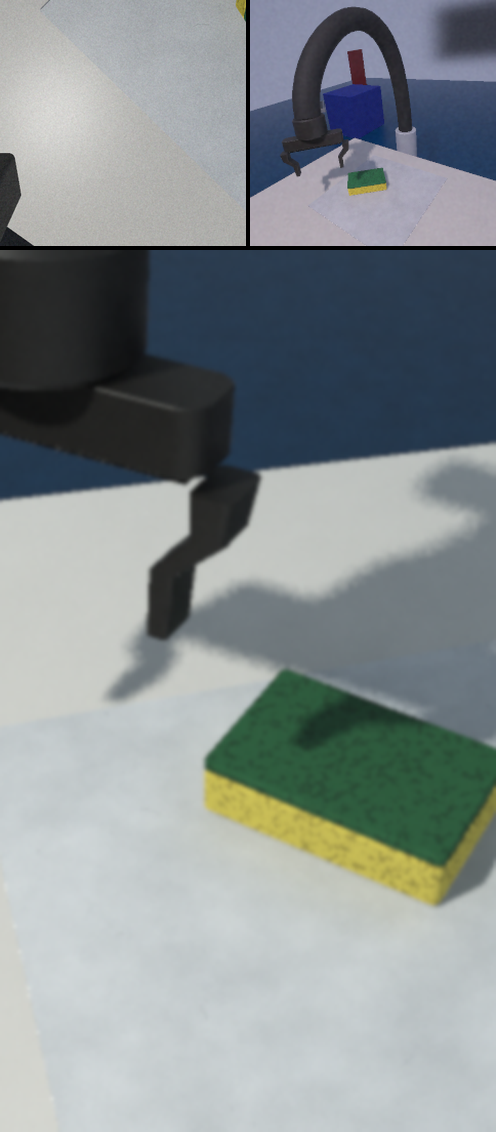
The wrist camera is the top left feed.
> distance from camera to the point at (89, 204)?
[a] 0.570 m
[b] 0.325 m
b
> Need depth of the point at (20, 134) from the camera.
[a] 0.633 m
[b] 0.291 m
b
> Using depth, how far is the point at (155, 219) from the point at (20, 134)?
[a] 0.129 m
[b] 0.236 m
a
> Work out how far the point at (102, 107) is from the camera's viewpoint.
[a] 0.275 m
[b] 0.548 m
a
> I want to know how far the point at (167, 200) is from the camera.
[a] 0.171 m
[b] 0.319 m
b
